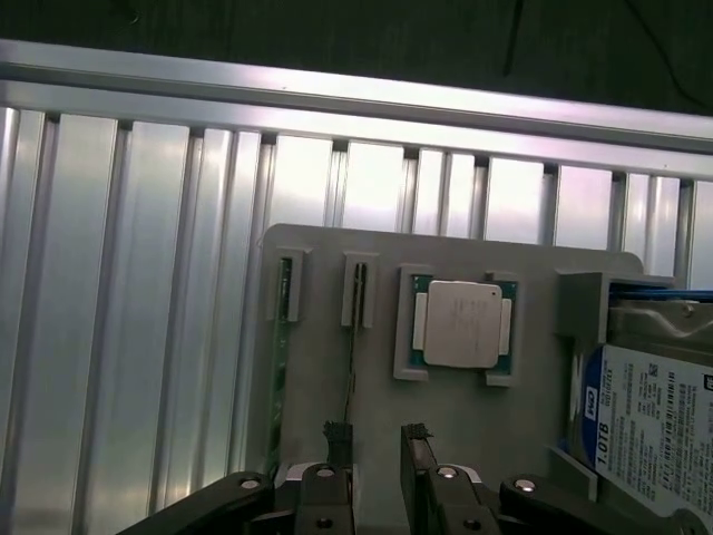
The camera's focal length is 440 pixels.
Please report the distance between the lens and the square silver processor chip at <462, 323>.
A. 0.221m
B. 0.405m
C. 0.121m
A.

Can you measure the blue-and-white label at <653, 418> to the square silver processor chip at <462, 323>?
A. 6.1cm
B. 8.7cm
B.

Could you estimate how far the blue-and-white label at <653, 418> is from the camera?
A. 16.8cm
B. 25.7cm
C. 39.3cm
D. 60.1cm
A.

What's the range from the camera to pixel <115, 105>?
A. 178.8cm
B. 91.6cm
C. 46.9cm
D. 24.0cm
D.

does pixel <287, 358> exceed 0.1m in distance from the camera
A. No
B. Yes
B.

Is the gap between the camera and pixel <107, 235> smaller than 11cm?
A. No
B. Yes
A.

